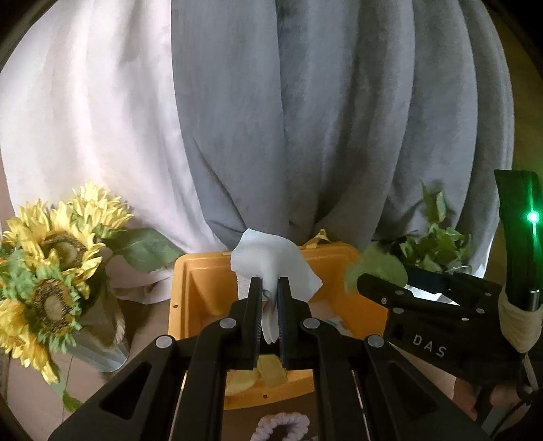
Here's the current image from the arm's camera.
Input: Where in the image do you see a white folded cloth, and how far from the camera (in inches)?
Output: (x=272, y=265), 6.1 in
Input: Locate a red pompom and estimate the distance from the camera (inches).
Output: not in frame
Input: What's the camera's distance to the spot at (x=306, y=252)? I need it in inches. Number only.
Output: 13.0
